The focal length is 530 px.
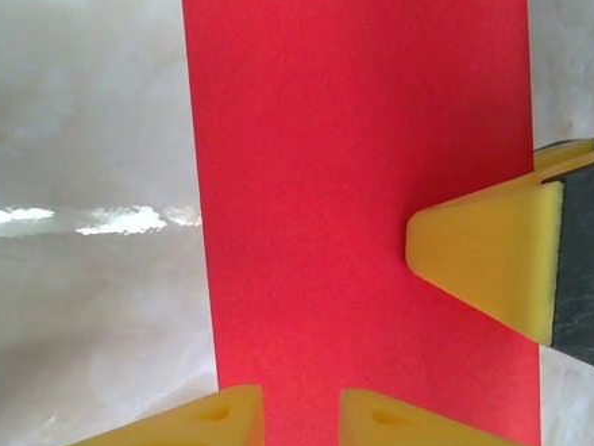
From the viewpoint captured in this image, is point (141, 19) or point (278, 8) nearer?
point (141, 19)

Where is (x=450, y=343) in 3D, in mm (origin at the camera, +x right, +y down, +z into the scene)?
(45, 36, 157)

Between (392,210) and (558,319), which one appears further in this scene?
(392,210)

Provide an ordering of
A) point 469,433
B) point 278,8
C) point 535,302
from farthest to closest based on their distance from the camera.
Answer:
point 278,8 → point 535,302 → point 469,433

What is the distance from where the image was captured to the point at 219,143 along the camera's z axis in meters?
0.124

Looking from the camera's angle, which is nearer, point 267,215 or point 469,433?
point 469,433

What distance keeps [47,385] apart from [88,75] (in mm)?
61

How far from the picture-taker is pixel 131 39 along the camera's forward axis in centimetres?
10.9

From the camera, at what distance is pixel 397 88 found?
0.480 ft

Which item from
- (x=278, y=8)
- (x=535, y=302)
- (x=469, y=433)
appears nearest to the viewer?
(x=469, y=433)

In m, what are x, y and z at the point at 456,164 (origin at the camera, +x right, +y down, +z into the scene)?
(0.045, -0.017, 0.150)

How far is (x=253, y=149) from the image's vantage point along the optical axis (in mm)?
130

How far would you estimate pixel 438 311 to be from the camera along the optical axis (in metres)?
0.155

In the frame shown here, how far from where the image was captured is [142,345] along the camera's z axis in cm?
11.5

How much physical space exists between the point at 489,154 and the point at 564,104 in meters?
0.117

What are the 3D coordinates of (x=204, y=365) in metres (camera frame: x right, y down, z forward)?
(-0.022, 0.033, 0.125)

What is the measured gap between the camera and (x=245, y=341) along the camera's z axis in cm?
13.1

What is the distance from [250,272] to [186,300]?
1.8 cm

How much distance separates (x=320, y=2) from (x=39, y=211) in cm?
8.7

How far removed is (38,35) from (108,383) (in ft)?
0.229

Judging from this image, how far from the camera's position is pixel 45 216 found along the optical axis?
0.330ft

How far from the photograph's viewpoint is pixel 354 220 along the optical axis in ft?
0.475
